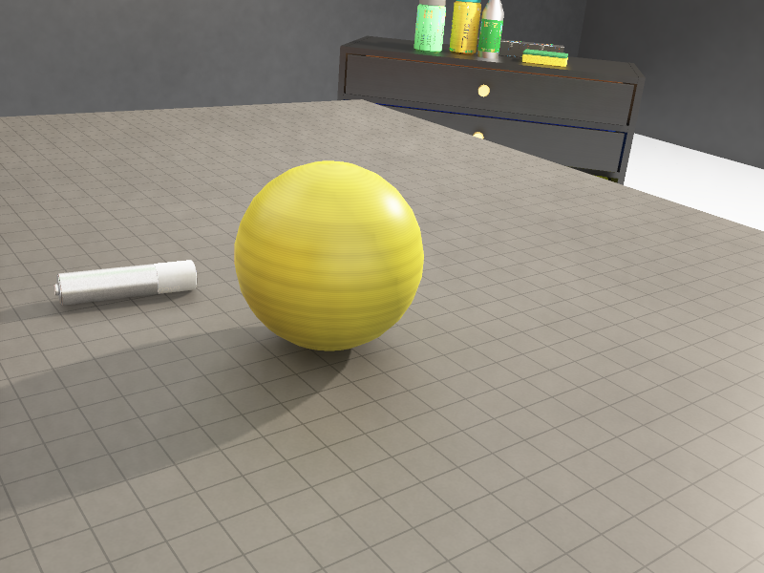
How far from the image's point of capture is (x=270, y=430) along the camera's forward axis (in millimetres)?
201

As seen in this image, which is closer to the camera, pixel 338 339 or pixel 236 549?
pixel 236 549

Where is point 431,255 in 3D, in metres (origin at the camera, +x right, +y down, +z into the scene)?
(0.020, -0.013, 0.326)

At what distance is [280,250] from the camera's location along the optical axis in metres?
0.21

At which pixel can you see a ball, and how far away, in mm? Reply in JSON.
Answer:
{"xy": [328, 256], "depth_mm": 209}

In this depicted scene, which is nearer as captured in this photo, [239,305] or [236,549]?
[236,549]

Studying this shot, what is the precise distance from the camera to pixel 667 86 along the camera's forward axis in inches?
157.77

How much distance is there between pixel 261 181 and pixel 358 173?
192 millimetres

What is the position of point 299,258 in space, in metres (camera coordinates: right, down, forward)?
(-0.022, -0.008, 0.210)

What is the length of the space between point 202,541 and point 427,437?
65 mm

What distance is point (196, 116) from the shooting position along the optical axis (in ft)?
1.76

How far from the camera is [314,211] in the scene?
212 millimetres

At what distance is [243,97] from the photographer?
3.44m

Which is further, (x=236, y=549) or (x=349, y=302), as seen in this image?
(x=349, y=302)

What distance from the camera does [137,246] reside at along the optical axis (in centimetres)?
31.0

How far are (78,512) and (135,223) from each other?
0.612 feet

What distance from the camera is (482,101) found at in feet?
6.17

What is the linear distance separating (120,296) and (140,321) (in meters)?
0.02
